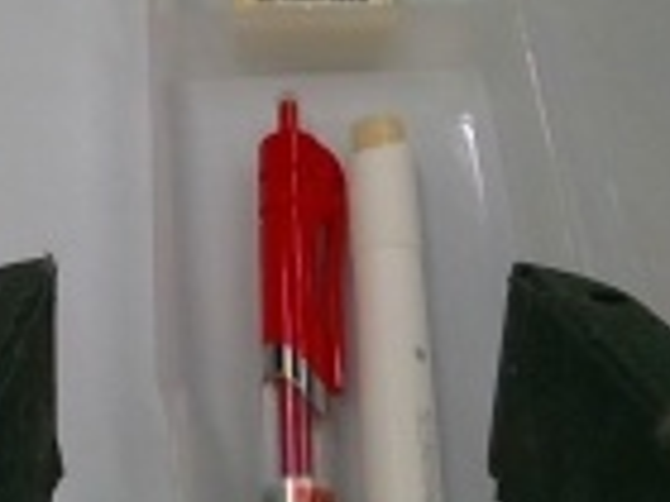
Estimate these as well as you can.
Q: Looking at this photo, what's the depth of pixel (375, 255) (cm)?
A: Close to 18.8 cm.
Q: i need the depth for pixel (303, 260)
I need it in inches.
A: I'd estimate 7.4 in.
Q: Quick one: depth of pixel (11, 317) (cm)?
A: 8.6 cm.
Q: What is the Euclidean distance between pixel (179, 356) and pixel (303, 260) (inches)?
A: Roughly 1.1 in in a straight line.
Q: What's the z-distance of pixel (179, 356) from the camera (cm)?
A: Its depth is about 18.8 cm.
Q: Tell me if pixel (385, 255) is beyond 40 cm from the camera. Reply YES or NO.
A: NO.
